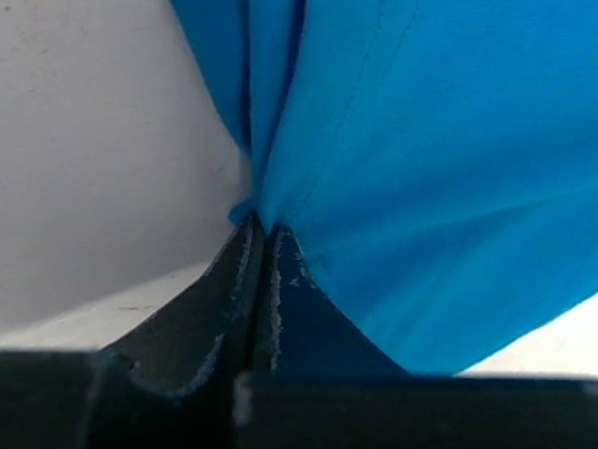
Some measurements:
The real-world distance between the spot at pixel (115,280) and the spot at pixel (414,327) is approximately 8.5 cm.
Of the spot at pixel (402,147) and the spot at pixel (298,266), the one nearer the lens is the spot at pixel (298,266).
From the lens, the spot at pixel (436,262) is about 18.0 cm away.
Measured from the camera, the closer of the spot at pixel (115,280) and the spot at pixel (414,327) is the spot at pixel (115,280).
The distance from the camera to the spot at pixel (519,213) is 18.2 cm.
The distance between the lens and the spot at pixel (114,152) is 13.0 cm.
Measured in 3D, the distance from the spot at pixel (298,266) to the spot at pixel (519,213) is 8.9 cm.
